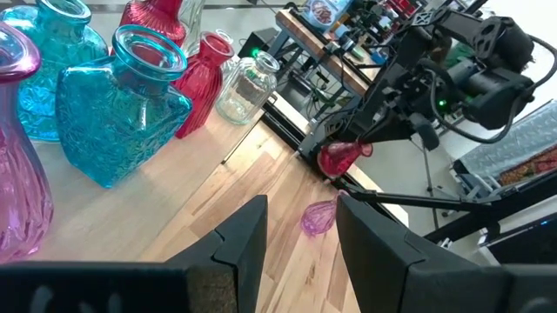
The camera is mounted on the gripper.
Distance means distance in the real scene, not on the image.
The vector from pixel x=445, y=176 to pixel x=528, y=252 has a length of 1.78 m.
The range from the camera to pixel x=496, y=107 is 0.38 m.
The range from the camera to pixel x=125, y=135 is 0.20 m.
Looking through the camera, pixel x=528, y=252 is about 2.99 m away.
From where the picture was taken, pixel x=445, y=176 is about 4.61 m away.
